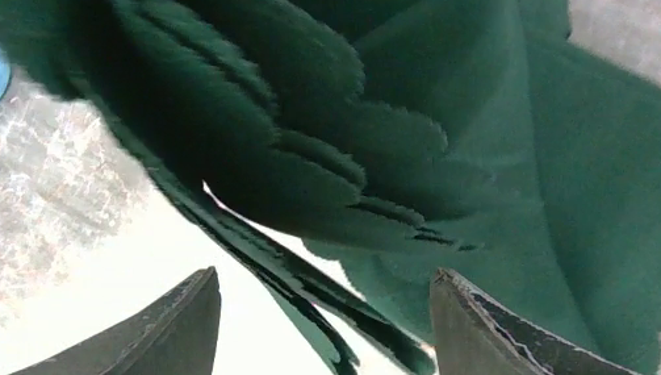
> I need to know: is the spot at pixel (469, 316) over 6 cm from the camera?
[A] No
[B] Yes
B
> I need to know: is the spot at pixel (507, 153) over 46 cm from the camera?
[A] Yes
[B] No
B
> I need to know: is the spot at pixel (438, 278) over 8 cm from the camera?
[A] Yes
[B] No
A
> I need to know: is the spot at pixel (603, 17) over 18 cm from the camera?
[A] Yes
[B] No
A
> I need to know: is the spot at pixel (501, 275) over 10 cm from the camera?
[A] Yes
[B] No
A
> I need to know: is the spot at pixel (501, 165) over 40 cm from the camera?
[A] Yes
[B] No
B
> Give the depth of the spot at pixel (638, 186) relative to the camera.
[A] 9.9 cm
[B] 32.4 cm
[C] 58.6 cm
[D] 17.9 cm
B
